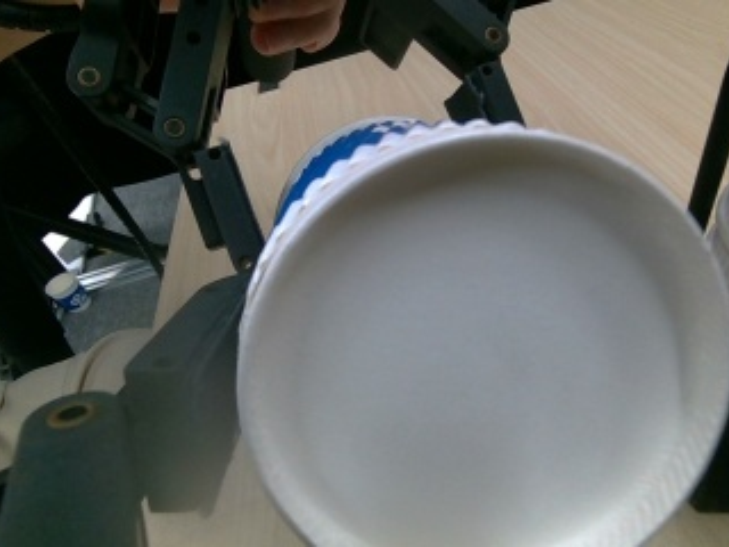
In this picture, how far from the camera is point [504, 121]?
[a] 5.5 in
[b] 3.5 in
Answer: [a]
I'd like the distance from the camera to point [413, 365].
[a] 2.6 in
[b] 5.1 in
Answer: [a]
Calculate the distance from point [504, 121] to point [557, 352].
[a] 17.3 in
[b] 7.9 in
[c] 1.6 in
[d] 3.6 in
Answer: [d]
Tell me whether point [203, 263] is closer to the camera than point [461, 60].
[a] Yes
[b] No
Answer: [b]
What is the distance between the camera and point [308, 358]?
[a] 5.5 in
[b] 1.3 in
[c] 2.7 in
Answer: [c]
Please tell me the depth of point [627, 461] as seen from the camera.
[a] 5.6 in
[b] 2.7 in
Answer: [b]
